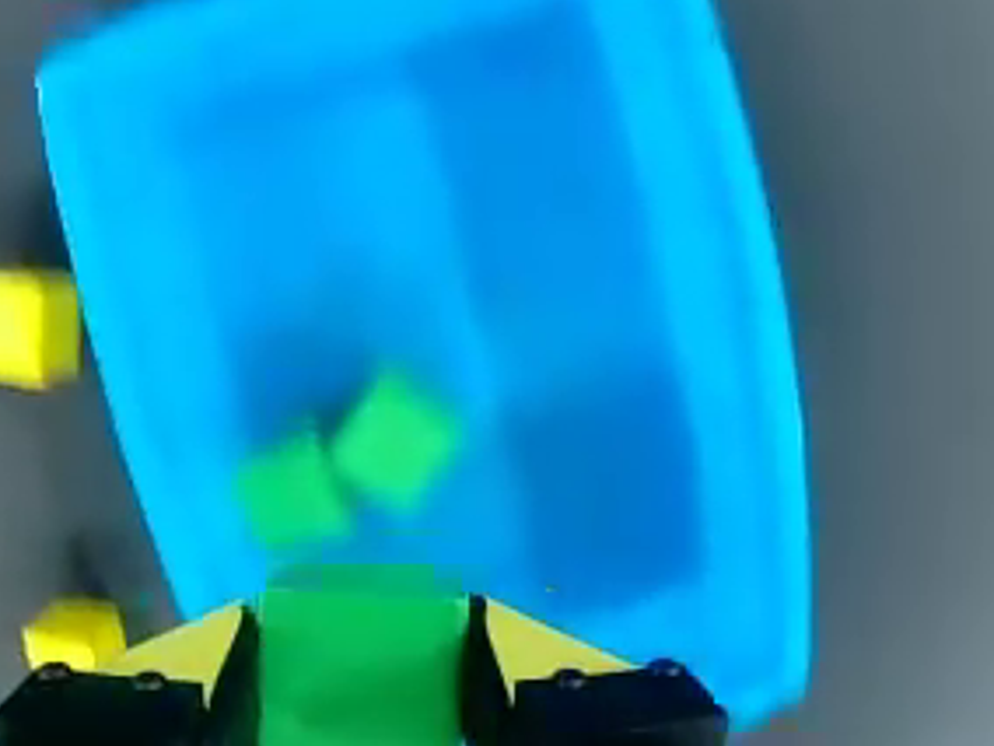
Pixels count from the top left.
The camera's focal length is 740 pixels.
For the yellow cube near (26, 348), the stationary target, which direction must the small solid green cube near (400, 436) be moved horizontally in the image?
Left.
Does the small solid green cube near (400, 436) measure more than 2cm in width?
Yes.
